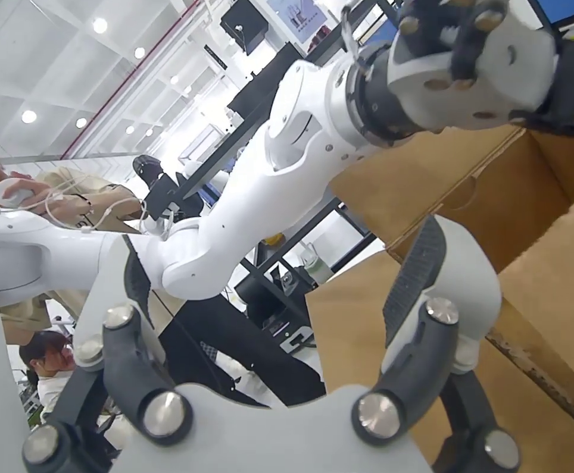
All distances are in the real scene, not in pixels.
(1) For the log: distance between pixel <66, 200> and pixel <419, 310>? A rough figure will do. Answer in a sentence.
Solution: From pixel <66, 200> to pixel <419, 310> it is 991 mm.
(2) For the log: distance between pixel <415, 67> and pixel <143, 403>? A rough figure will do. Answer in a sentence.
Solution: From pixel <415, 67> to pixel <143, 403> it is 173 mm.
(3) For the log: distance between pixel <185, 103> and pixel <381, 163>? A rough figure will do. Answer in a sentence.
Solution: From pixel <185, 103> to pixel <381, 163> it is 5747 mm.
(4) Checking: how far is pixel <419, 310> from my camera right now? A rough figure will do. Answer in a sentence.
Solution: The distance between the lens and pixel <419, 310> is 76 mm.
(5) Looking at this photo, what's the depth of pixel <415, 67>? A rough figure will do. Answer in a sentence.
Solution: Pixel <415, 67> sits 139 mm from the camera.
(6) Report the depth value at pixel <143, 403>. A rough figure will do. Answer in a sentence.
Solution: Judging by eye, pixel <143, 403> is 64 mm from the camera.
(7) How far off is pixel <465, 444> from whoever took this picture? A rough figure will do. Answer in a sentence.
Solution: The depth of pixel <465, 444> is 73 mm.
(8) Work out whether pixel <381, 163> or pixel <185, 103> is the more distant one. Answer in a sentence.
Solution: Of the two, pixel <381, 163> and pixel <185, 103>, the farther is pixel <185, 103>.
